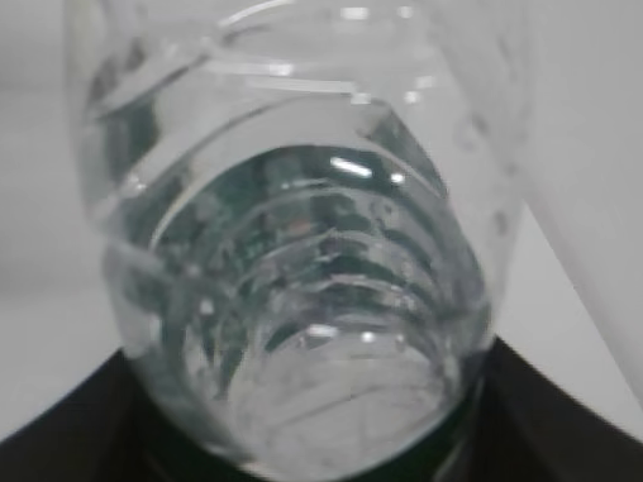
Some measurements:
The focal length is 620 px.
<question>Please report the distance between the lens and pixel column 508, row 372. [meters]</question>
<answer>The range from the camera to pixel column 508, row 372 is 0.093 meters.</answer>
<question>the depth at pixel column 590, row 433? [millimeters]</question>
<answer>Along the camera's viewing axis, pixel column 590, row 433 is 78 millimeters out.</answer>
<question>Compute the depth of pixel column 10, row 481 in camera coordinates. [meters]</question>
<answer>Measured from the camera, pixel column 10, row 481 is 0.067 meters away.</answer>
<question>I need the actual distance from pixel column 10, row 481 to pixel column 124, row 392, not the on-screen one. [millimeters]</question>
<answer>The actual distance between pixel column 10, row 481 and pixel column 124, row 392 is close to 21 millimeters.</answer>
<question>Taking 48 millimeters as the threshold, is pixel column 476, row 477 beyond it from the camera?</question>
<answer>Yep</answer>
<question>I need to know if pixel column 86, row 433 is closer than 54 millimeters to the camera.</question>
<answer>Nope</answer>
